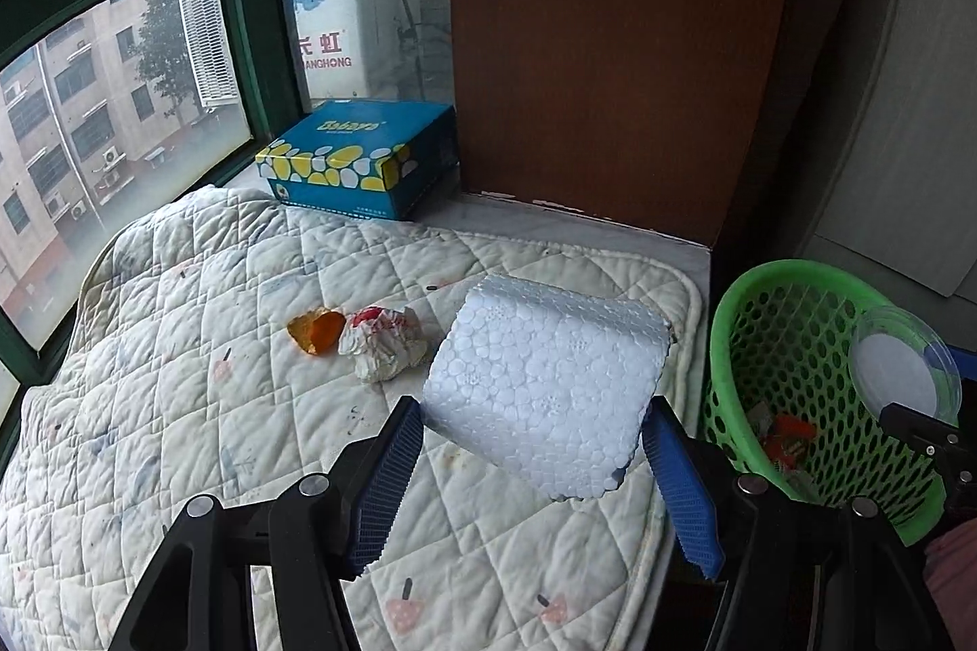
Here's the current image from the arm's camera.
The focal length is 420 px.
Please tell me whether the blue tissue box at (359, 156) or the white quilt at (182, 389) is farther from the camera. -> The blue tissue box is more distant.
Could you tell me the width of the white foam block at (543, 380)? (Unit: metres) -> Around 0.059 metres across.
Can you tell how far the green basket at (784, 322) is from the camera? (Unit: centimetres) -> I'd say 36.9 centimetres.
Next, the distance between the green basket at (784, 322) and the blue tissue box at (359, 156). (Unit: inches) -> Estimated: 18.6 inches.
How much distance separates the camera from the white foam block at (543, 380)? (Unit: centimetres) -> Roughly 11.0 centimetres from the viewpoint.
